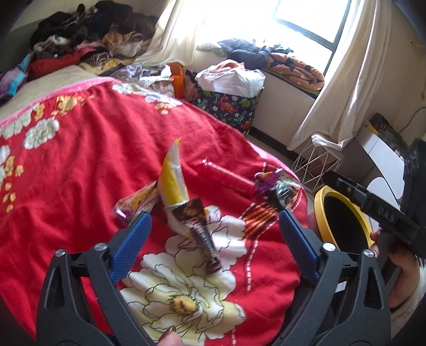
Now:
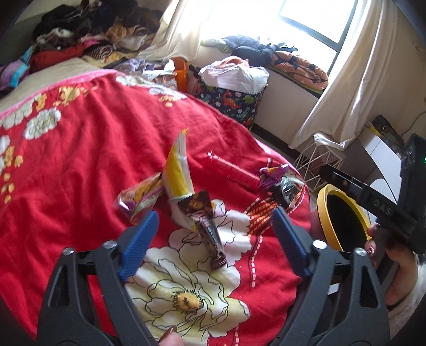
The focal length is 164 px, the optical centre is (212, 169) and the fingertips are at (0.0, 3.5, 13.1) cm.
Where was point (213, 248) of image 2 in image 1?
[208, 253]
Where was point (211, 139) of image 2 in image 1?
[206, 146]
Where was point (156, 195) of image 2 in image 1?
[152, 203]
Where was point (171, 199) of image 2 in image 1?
[166, 207]
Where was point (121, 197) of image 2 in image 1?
[119, 205]
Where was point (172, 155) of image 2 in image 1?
[166, 164]
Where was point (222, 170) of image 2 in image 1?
[217, 176]
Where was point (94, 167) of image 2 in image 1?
[92, 177]
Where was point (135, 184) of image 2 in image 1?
[132, 193]
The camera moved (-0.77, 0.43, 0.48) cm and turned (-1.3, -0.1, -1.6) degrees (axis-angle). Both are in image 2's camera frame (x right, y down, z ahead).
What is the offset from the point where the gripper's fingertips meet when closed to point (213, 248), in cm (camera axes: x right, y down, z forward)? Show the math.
In image 1: (208, 253)
Lens distortion: small
Corrected for the turn = (208, 253) rotated by (1.3, 0.1, 1.6) degrees = (206, 248)
Disparity in x = 206 - 213 = -7 px, too small to triangulate
Depth by eye ~ 14.7 cm
Right of the camera ~ 0.1 cm
Down from the camera ~ 7.7 cm
Offset = (right, down, depth) - fingertips = (0.1, 7.7, 14.7) - (0.0, 3.5, 13.1) = (0.1, 4.2, 1.6) cm
If I closed now, would that point be between the fingertips? no
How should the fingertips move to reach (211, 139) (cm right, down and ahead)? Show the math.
In image 1: (206, 146)
Lens distortion: small
Corrected for the turn = (206, 146) rotated by (1.3, 0.1, 1.6) degrees = (207, 142)
Disparity in x = 207 - 211 = -4 px, too small to triangulate
Depth by eye ~ 31.4 cm
Right of the camera = (x - centre x) * depth / focal length = (211 - 212) * 31.4 / 164 = -0.2 cm
Down from the camera = (y - centre y) * depth / focal length = (139 - 169) * 31.4 / 164 = -5.7 cm
Offset = (right, down, depth) - fingertips = (-0.2, -5.7, 31.4) - (0.0, 3.5, 13.1) = (-0.2, -9.2, 18.3) cm
If I closed now, would that point be between the fingertips? no
